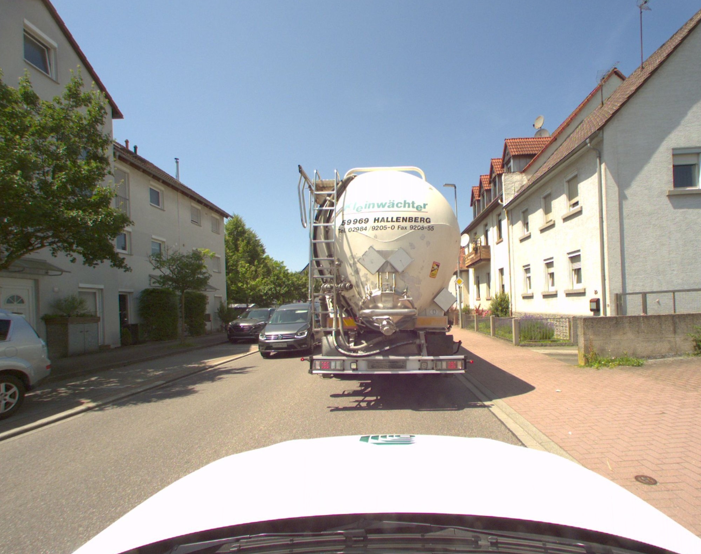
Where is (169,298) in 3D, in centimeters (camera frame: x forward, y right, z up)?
(1696, -838, -103)

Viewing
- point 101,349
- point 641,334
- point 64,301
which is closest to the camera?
point 641,334

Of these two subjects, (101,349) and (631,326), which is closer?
(631,326)

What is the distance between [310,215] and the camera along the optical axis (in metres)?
5.44

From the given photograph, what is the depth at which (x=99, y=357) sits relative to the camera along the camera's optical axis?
11.6 m

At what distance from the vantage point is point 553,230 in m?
14.0

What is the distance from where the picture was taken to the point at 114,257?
30.7 feet

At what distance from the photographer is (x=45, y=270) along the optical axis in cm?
1155

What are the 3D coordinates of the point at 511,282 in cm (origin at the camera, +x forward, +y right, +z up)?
(1876, 934, -30)

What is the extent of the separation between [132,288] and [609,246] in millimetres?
19547

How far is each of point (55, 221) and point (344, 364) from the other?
21.3 feet

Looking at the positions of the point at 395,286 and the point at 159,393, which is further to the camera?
the point at 159,393

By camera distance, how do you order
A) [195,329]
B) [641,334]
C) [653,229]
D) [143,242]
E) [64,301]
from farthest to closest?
[195,329]
[143,242]
[64,301]
[653,229]
[641,334]

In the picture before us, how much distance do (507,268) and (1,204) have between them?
19.9m

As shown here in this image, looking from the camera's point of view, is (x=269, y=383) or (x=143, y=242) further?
(x=143, y=242)

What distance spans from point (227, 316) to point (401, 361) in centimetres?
2061

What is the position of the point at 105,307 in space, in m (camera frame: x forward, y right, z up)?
(14.54, -9.61, -1.27)

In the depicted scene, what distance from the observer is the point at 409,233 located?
522 cm

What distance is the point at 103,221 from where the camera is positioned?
7963mm

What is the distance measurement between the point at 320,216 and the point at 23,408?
573cm

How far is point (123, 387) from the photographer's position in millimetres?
7616

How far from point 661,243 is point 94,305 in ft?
66.6

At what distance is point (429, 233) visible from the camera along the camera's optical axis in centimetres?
528
